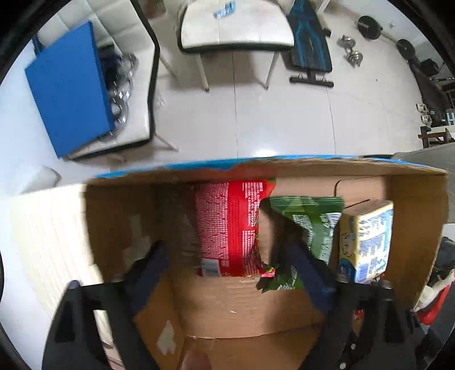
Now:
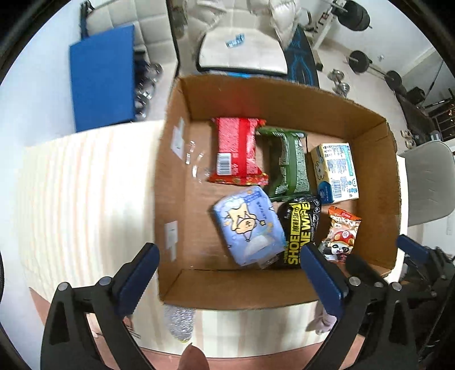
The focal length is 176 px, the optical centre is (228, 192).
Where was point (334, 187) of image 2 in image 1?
[359, 273]
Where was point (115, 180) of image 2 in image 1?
hidden
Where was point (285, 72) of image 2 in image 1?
[292, 43]
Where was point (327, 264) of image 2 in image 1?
on the gripper
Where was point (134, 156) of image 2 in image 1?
hidden
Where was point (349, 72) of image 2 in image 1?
[359, 39]
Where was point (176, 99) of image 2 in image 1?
[101, 221]
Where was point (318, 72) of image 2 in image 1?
[327, 38]
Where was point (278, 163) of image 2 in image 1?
[291, 257]
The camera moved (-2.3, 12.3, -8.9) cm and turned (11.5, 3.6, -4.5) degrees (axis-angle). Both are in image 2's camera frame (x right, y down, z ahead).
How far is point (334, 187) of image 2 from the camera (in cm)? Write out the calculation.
In image 1: (359, 273)
Lens distortion: too large to triangulate
Depth ≈ 20.4 cm
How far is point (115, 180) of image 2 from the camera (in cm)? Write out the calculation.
In image 1: hidden, so can't triangulate
Depth ≈ 23.5 cm
